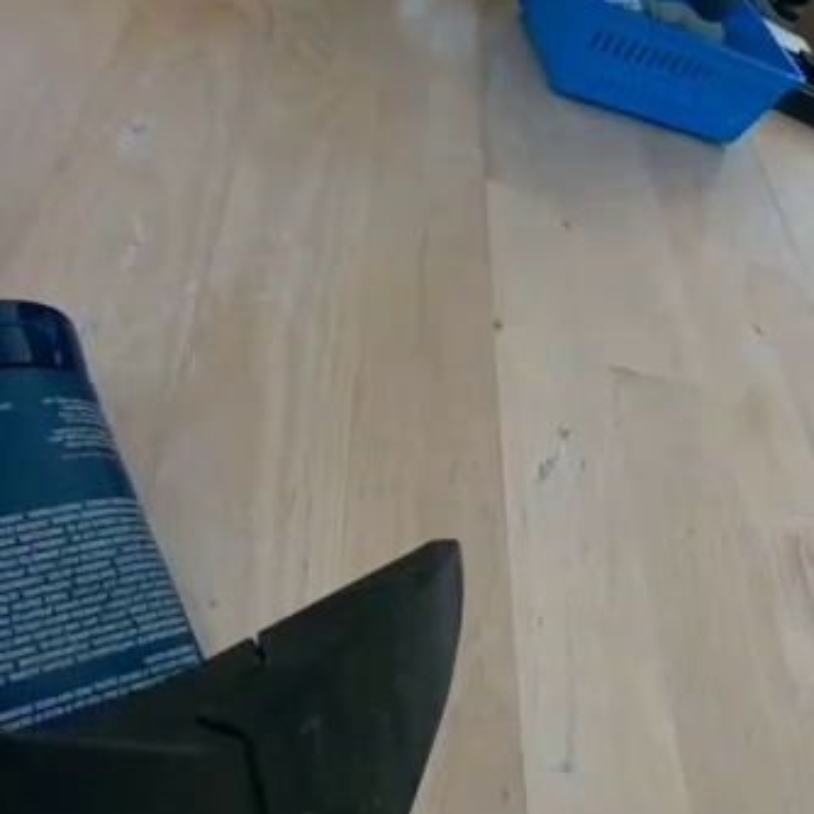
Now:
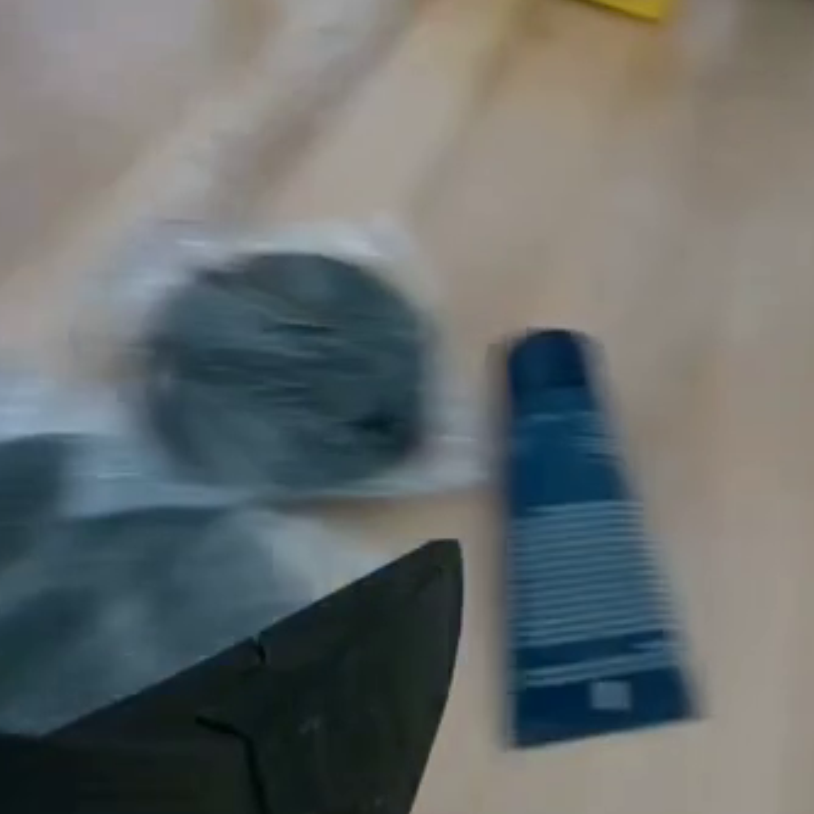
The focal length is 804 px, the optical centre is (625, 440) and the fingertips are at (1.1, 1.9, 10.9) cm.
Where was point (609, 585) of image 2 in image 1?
[100, 596]
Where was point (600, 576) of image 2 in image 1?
[87, 588]
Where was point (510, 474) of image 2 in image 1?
out of view
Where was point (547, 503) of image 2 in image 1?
[5, 512]
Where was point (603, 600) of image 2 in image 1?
[92, 616]
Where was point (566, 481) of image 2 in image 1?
[34, 483]
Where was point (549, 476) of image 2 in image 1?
[8, 480]
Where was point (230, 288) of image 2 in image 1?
out of view
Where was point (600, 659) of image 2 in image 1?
[92, 683]
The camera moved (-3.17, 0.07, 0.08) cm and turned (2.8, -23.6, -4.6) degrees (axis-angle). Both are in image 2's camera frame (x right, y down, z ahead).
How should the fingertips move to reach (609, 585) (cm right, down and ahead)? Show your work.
In image 1: (100, 596)
Lens distortion: small
Without the rotation = (100, 596) rotated by (-2.8, 23.6, 4.6) degrees = (477, 586)
Shift in x = 477 - 609 = -132 px
Pixels from centre = 477 - 625 = -148 px
Depth = (focal length · move right - pixels from centre · move ahead) / shift = (804 · (-3.17) - (-148) · 0.08) / (-132) = (-2548.68 - (-11.84)) / (-132) = -2536.84 / (-132) = 19.2 cm
Right of the camera = (x - centre x) · depth / focal length = (609 - 625) · 19.2 / 804 = -0.4 cm
Down from the camera = (y - centre y) · depth / focal length = (585 - 440) · 19.2 / 804 = 3.5 cm
Offset = (right, down, depth) - fingertips = (-0.4, 3.5, 19.2) - (1.1, 1.9, 10.9) = (-1.5, 1.6, 8.3) cm
Between the fingers? no
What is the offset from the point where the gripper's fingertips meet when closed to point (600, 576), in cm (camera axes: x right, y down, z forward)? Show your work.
In image 1: (87, 588)
Lens distortion: small
Without the rotation = (87, 588) rotated by (-2.8, 23.6, 4.6) degrees = (468, 577)
Shift in x = 468 - 600 = -132 px
Pixels from centre = 468 - 625 = -157 px
Depth = (focal length · move right - pixels from centre · move ahead) / shift = (804 · (-3.17) - (-157) · 0.08) / (-132) = (-2548.68 - (-12.56)) / (-132) = -2536.12 / (-132) = 19.2 cm
Right of the camera = (x - centre x) · depth / focal length = (600 - 625) · 19.2 / 804 = -0.6 cm
Down from the camera = (y - centre y) · depth / focal length = (576 - 440) · 19.2 / 804 = 3.2 cm
Offset = (right, down, depth) - fingertips = (-0.6, 3.2, 19.2) - (1.1, 1.9, 10.9) = (-1.7, 1.3, 8.3) cm
Between the fingers? no
